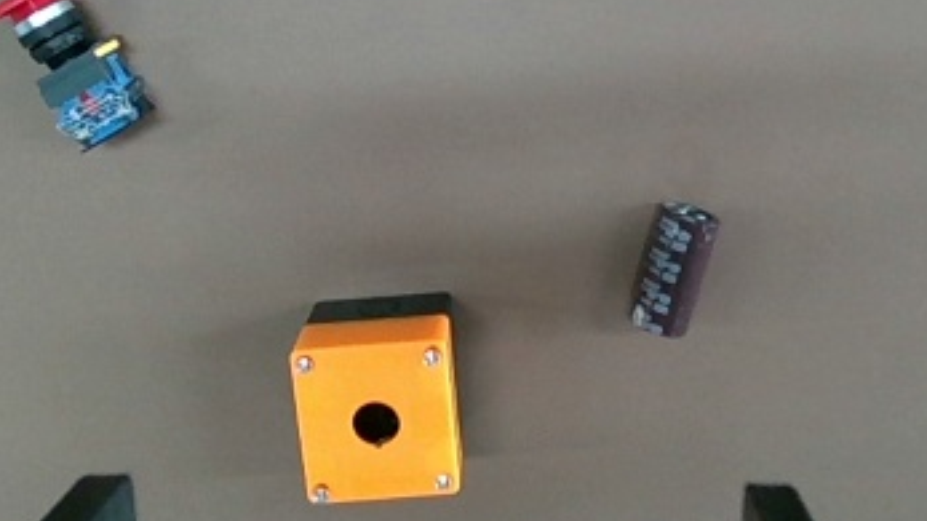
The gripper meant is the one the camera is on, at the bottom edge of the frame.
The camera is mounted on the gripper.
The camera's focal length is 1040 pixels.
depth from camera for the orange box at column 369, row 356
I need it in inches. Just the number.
18.6

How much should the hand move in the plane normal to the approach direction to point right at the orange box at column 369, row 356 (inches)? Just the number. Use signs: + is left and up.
(+2.1, -3.1)

